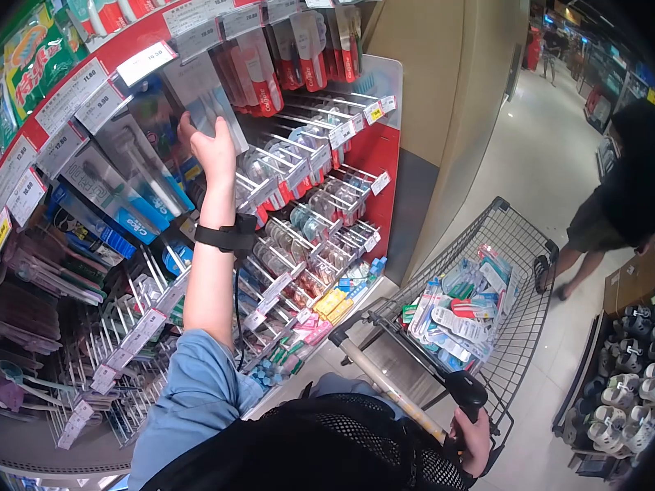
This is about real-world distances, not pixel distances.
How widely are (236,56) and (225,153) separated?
219 millimetres

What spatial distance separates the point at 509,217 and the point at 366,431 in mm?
993

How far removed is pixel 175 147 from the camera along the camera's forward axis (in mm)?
325

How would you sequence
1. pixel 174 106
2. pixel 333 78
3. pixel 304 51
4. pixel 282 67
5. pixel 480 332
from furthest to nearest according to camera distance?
pixel 480 332
pixel 333 78
pixel 282 67
pixel 304 51
pixel 174 106

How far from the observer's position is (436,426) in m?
0.377

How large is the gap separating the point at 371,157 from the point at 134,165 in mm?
708

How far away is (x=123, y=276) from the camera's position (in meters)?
0.444

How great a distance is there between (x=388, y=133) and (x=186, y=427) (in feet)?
2.507

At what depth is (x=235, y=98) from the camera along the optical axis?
43.4 cm

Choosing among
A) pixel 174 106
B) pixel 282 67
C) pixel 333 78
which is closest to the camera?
pixel 174 106

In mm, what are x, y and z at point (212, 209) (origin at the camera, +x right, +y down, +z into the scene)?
(-153, -49, 309)

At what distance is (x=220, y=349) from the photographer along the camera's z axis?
0.273m

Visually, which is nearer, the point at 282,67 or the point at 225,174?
the point at 225,174

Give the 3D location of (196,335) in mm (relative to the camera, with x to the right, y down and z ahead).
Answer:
(-165, 115, 274)

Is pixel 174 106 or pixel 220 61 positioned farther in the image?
pixel 220 61

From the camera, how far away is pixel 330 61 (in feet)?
1.580

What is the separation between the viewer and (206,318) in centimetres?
30.3

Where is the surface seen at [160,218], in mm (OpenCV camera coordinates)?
(-280, -47, 356)

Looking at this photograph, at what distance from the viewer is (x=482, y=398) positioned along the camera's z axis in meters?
0.315

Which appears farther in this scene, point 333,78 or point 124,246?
point 333,78

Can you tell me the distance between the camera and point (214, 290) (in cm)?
31.5

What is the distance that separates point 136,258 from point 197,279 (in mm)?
323

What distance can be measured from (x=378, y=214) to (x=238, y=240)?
2.614 feet
